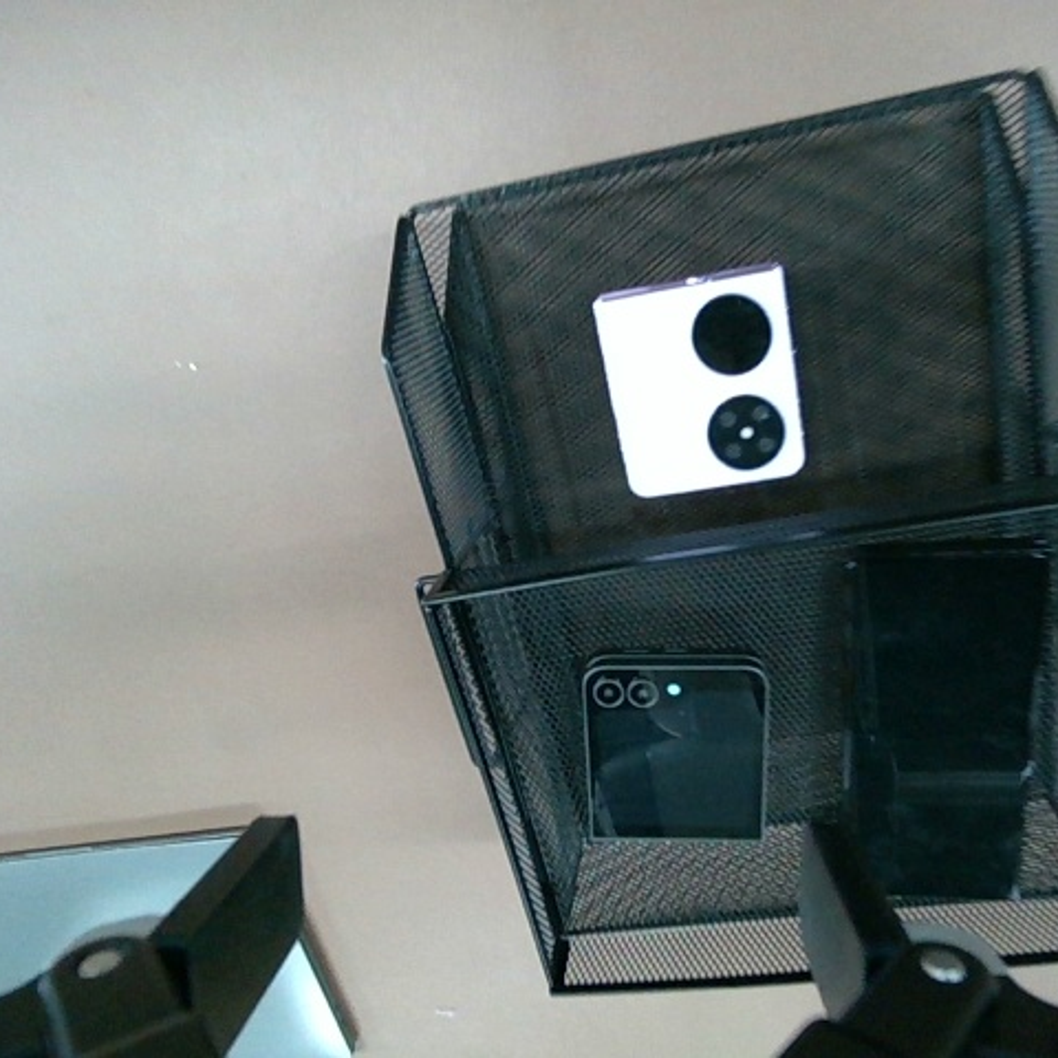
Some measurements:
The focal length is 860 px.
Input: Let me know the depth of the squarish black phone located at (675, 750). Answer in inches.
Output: Roughly 13.6 in
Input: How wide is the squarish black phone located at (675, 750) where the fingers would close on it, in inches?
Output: Roughly 2.8 in
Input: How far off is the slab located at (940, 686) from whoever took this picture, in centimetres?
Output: Roughly 31.9 cm
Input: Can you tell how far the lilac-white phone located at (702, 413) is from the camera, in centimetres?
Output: Roughly 35.1 cm
